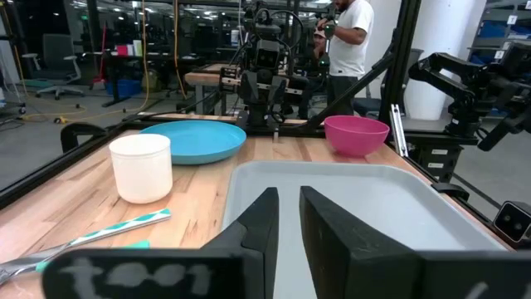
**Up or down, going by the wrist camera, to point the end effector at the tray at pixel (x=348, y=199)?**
Down

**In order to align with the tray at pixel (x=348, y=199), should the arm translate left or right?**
Right

